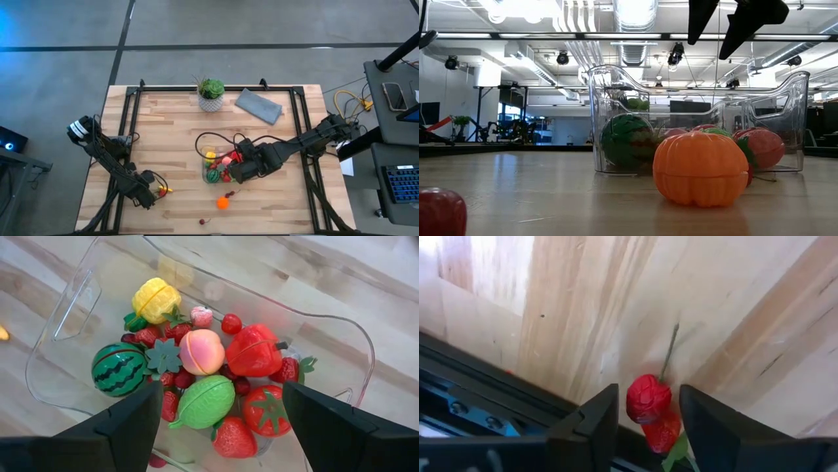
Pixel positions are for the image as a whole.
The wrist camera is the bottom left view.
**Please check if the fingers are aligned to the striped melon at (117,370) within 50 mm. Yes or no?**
No

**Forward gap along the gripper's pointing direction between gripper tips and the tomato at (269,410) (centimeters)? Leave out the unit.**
8.3

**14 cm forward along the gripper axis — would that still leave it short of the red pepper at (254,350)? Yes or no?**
No

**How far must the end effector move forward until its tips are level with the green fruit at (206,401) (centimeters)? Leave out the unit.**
9.8

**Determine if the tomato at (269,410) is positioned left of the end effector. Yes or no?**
No

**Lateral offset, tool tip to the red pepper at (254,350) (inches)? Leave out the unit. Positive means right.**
+1.4

